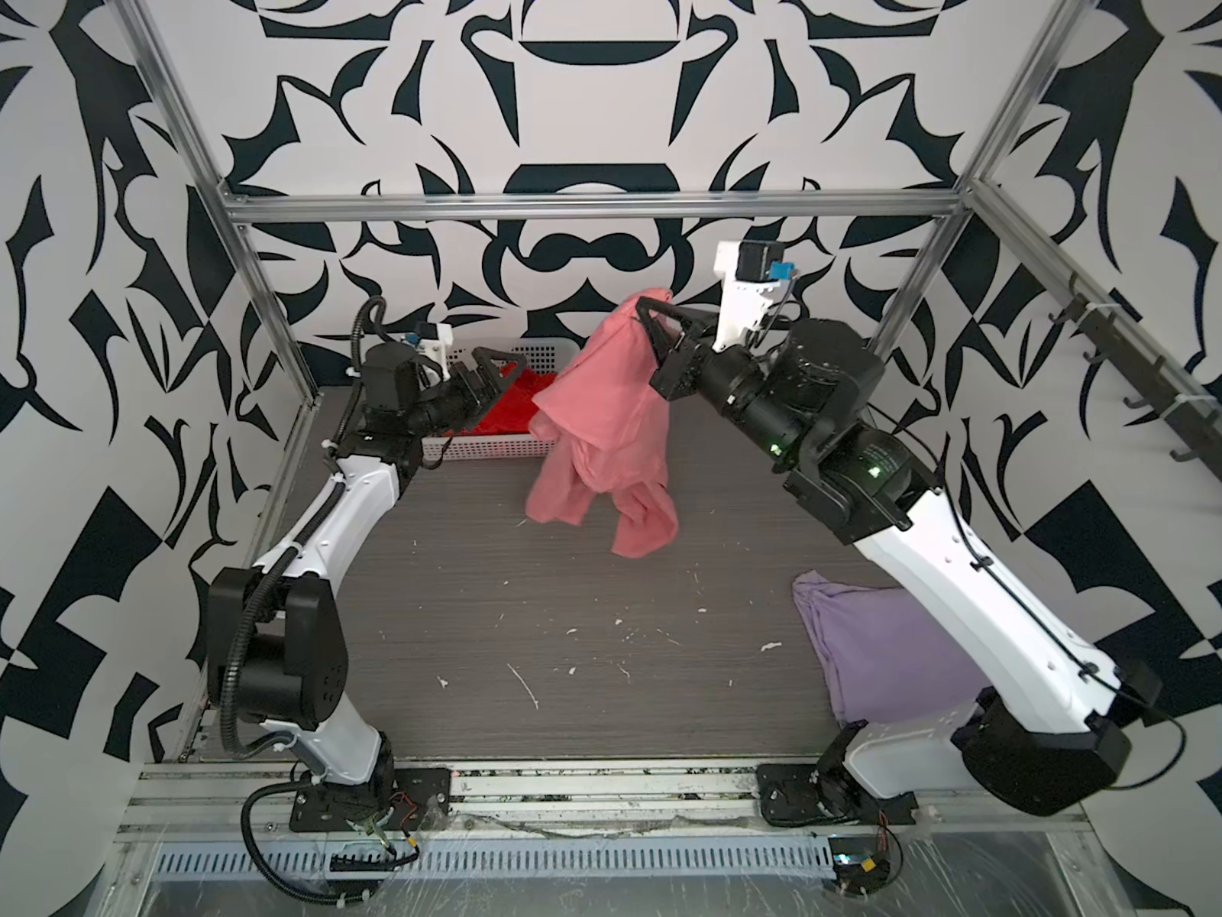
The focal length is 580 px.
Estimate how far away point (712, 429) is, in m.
1.20
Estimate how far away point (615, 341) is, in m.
0.60
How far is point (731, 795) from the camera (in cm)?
76.4
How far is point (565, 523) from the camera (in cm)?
101.4
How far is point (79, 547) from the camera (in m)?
0.68
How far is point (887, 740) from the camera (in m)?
0.60
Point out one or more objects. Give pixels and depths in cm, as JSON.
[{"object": "white slotted cable duct", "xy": [704, 853], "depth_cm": 71.5}, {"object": "small green circuit board", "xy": [858, 860], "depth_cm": 71.9}]
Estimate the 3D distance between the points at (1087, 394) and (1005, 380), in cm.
13.6
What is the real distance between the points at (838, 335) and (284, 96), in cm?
85.4
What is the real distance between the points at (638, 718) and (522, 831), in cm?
20.8
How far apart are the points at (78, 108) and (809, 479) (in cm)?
90.7
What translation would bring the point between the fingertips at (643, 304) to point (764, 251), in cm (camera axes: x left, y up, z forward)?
-7.9, 1.4, -11.5
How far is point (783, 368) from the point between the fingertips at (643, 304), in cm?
18.1
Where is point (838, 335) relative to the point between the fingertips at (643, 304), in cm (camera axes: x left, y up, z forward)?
-11.8, -6.0, -15.5
